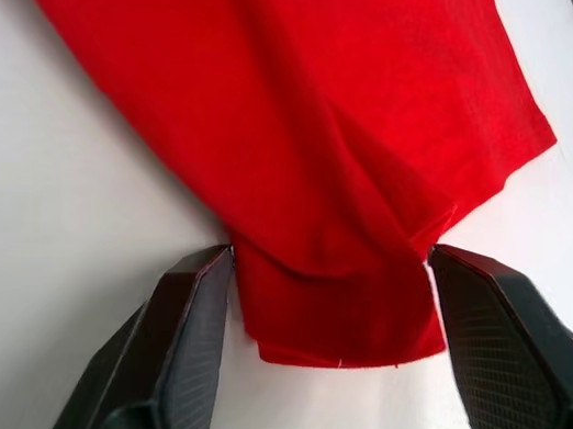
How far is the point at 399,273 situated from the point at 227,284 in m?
0.040

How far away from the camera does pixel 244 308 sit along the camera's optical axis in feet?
0.326

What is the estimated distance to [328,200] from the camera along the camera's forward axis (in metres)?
0.104

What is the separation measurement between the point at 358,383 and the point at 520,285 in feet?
0.187

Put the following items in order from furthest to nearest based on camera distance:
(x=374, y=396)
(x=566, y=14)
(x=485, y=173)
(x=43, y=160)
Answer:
(x=566, y=14)
(x=485, y=173)
(x=374, y=396)
(x=43, y=160)

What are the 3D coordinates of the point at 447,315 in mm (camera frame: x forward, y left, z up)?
(90, -35, -22)

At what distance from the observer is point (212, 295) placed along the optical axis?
84 mm

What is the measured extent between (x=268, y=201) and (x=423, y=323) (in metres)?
0.047

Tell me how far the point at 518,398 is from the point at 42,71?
99mm

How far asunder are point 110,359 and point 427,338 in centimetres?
7.2

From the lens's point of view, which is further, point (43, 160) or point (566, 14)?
point (566, 14)

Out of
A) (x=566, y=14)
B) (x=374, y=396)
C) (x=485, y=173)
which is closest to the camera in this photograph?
(x=374, y=396)

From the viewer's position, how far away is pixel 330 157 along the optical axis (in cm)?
10.3

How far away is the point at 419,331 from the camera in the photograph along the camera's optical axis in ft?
0.330

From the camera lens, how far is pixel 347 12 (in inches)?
5.48

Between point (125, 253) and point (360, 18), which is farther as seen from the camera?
point (360, 18)

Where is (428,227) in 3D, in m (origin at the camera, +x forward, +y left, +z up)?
(0.106, -0.036, -0.003)

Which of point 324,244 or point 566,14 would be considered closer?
point 324,244

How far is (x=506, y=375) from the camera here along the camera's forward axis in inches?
2.55

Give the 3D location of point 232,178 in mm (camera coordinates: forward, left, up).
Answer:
(99, 12, 8)

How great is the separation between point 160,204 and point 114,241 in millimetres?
12

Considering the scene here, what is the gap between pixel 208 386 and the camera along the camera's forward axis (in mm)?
80

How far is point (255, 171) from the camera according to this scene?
10.2cm
